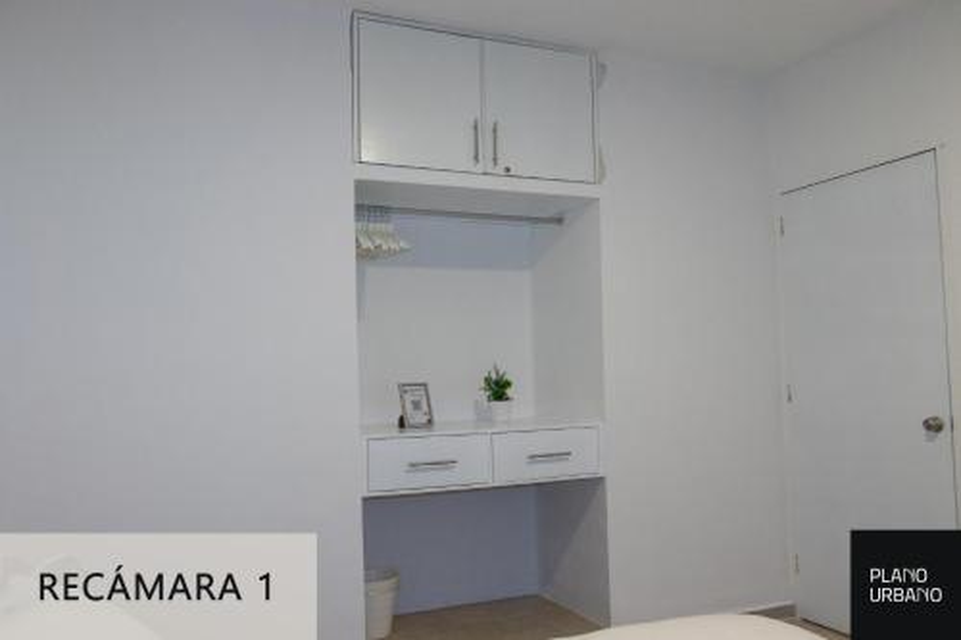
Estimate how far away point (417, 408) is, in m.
3.363
